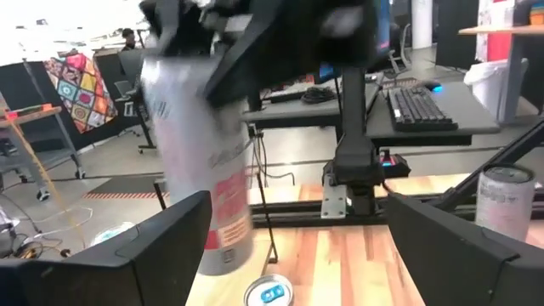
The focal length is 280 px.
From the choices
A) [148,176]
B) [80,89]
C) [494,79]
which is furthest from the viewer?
[80,89]

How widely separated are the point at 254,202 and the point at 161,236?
2.053ft

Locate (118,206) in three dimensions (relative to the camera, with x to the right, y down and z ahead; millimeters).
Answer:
(-1581, 513, 2773)

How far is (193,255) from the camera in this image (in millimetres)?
88

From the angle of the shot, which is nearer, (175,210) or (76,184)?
(175,210)

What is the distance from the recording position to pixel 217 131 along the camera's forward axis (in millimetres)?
162

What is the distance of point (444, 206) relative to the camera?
1.644 feet

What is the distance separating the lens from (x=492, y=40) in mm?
3113

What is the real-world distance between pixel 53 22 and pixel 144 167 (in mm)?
3402

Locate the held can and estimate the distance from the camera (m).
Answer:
(199,169), 0.165 m

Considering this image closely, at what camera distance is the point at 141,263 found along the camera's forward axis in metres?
0.061

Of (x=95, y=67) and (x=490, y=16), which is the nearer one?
(x=490, y=16)

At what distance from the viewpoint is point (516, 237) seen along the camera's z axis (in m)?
0.362

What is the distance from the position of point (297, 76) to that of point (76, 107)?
19.610 ft

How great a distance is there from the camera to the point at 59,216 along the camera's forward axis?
9.146ft

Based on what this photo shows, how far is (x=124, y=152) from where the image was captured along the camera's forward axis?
4.480m

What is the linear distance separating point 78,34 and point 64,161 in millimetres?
2388

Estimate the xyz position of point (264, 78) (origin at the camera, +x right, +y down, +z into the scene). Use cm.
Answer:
(-0.6, -4.7, 17.0)
